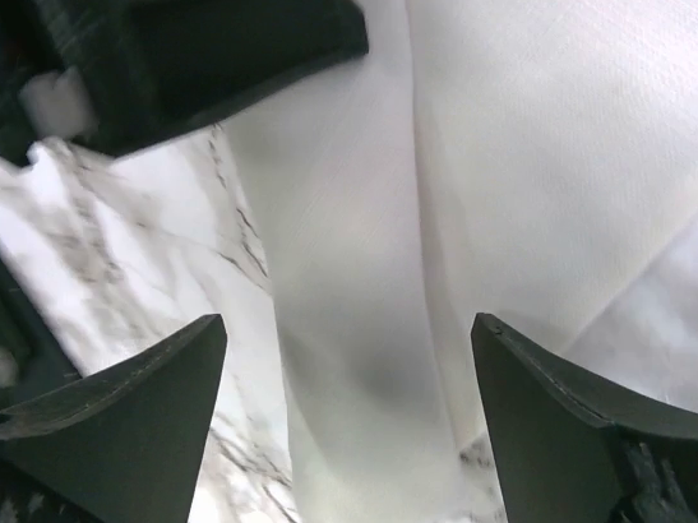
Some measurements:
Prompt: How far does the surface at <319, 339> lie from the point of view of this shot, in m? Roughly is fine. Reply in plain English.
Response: Measured from the camera, the surface at <319, 339> is 0.19 meters away.

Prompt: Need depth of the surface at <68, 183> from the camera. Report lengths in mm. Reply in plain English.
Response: From the lens, the surface at <68, 183> is about 243 millimeters away.

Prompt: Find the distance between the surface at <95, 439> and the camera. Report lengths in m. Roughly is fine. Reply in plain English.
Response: The distance between the lens and the surface at <95, 439> is 0.08 meters.

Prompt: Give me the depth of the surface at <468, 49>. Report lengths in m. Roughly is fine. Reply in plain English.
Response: From the lens, the surface at <468, 49> is about 0.14 meters away.

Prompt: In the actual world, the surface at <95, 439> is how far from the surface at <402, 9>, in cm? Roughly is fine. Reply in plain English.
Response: distance from the surface at <95, 439> to the surface at <402, 9> is roughly 14 centimeters

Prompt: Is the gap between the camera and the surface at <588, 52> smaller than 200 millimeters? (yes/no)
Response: Yes

